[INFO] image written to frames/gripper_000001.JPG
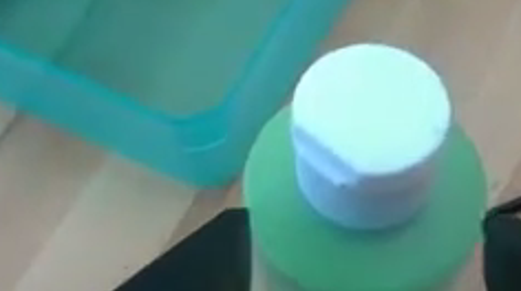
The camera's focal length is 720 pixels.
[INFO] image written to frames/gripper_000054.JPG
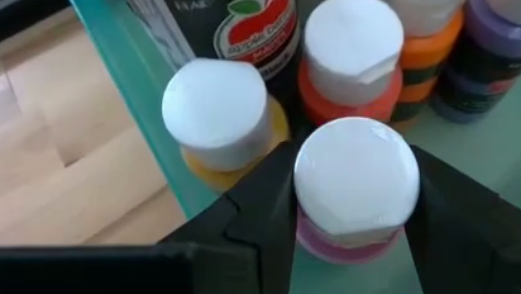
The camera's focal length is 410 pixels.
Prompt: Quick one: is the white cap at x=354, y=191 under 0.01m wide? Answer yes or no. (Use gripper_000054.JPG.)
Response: No

